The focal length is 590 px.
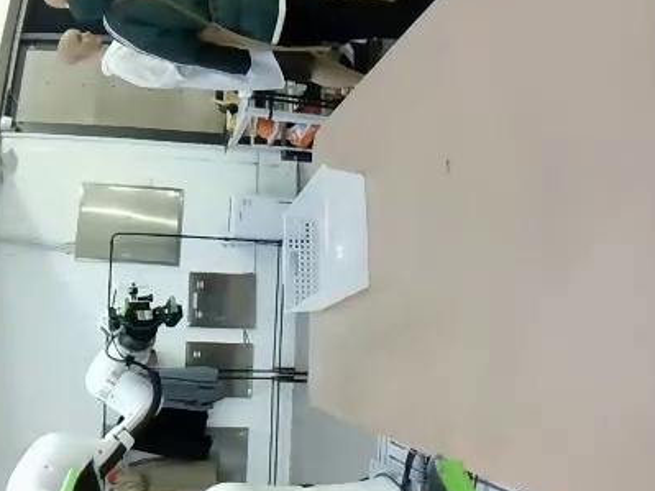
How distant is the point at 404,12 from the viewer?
2204mm

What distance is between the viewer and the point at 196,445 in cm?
380.7

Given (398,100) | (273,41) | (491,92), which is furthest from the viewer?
(273,41)

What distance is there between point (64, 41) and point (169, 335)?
89.67 inches

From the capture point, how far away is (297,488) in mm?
1000

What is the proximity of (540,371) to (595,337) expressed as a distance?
0.080 meters

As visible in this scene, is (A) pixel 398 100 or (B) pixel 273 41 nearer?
(A) pixel 398 100

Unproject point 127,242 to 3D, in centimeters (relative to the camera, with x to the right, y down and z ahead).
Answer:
(-135.8, -3.3, 391.6)

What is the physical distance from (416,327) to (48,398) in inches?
141.64

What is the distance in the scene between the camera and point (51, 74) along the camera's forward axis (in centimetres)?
403.7

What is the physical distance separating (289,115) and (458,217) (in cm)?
256.7

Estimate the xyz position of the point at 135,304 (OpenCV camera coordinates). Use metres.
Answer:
(-0.385, 0.117, 1.156)

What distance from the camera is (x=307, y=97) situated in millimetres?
3163

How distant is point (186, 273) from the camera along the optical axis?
4.009 meters

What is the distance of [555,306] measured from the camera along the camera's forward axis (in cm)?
51.4

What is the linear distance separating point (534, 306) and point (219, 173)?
3.820m

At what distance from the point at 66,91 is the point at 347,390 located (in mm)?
3904

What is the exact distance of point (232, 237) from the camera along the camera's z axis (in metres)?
4.113

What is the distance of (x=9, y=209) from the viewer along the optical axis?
368.2 cm

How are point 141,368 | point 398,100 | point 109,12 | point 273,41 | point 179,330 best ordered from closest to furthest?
point 398,100, point 141,368, point 109,12, point 273,41, point 179,330

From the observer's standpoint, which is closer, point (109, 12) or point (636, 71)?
point (636, 71)

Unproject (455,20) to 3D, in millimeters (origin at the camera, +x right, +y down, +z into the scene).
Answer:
(166, -284, 712)

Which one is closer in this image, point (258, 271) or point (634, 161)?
point (634, 161)
